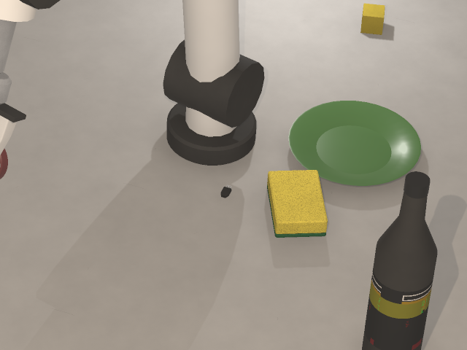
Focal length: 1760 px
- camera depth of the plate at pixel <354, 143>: 2.62 metres
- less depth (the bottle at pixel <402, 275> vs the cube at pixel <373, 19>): the bottle
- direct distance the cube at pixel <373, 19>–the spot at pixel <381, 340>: 0.73 metres
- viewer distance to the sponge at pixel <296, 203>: 2.47 metres
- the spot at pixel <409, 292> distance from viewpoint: 2.18 metres
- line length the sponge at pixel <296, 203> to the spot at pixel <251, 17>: 0.49 metres
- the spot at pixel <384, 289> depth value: 2.19 metres
